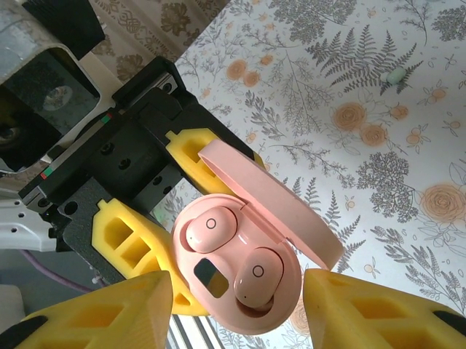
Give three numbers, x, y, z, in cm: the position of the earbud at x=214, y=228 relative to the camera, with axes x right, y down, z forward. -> -0.8, 2.1, 10.9
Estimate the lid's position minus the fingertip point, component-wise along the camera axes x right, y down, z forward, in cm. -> 1.3, -2.5, -1.6
